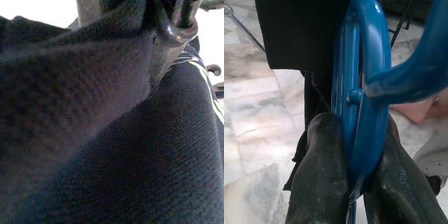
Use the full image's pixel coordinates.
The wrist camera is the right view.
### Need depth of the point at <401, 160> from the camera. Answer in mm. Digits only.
63

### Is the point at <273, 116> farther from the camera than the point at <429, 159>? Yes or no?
Yes.

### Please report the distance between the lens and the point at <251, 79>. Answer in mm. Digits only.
1154

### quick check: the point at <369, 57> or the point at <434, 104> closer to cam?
point at <369, 57>

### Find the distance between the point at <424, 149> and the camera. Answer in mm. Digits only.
504

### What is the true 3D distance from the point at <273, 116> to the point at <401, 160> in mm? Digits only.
1023

